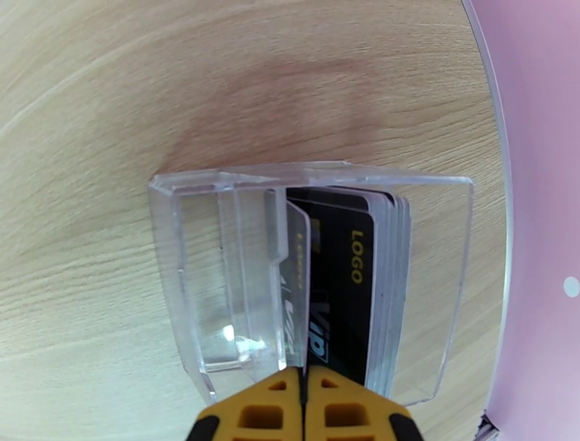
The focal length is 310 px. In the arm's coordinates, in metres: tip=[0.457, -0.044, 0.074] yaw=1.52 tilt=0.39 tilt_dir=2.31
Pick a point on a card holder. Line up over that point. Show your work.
Card holder: at (220, 221)
Where the gripper would land: (268, 298)
Error right in the image ≈ -0.021 m
Error up in the image ≈ 0.042 m
Image right, in the arm's axes = (cos(yaw), sin(yaw)) = (cos(1.52), sin(1.52)) = (0.051, 0.999)
Image up, in the arm's axes = (-sin(yaw), cos(yaw)) = (-0.999, 0.051)
Move = error right · image right + error up · image up = -0.021 · (0.051, 0.999) + 0.042 · (-0.999, 0.051) = (-0.043, -0.019) m
Goal = tip + move = (0.457, -0.044) + (-0.043, -0.019) = (0.414, -0.063) m
Distance to move = √((-0.043)² + (-0.019)²) = 0.047 m
Lined up already (within 0.02 m)? 0.047 ≥ 0.02, so no
